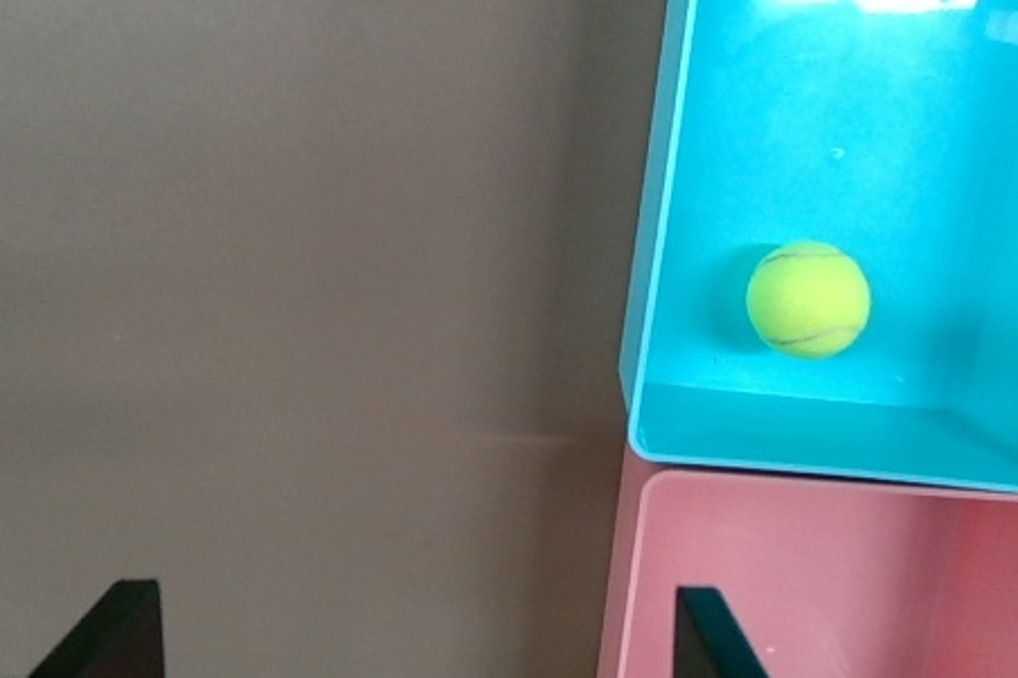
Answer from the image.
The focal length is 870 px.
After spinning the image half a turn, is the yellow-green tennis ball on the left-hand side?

Yes

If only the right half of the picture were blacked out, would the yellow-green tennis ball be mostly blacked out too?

Yes

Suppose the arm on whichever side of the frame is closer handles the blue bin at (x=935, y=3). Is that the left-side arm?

No

